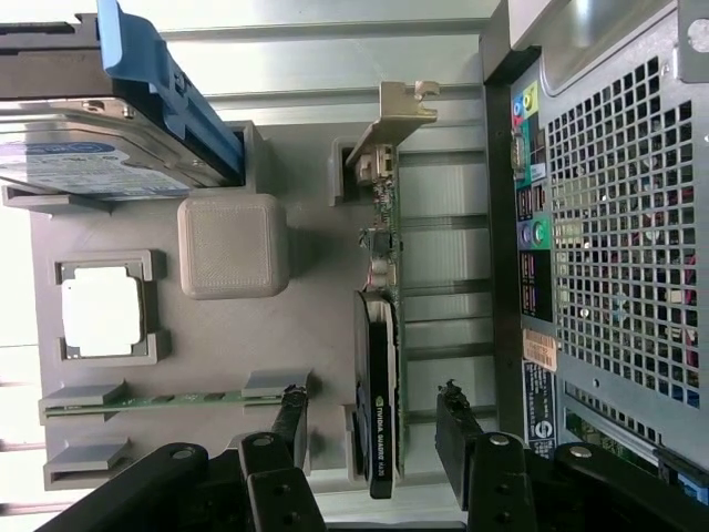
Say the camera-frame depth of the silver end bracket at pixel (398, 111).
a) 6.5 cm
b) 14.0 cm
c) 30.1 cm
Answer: b)
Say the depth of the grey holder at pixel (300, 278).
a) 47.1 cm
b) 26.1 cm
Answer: b)
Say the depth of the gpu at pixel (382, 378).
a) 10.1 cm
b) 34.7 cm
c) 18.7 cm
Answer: c)
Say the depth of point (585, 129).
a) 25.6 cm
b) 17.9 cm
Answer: b)
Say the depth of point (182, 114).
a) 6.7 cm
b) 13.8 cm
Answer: b)
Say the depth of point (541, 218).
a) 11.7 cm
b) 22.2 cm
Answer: b)
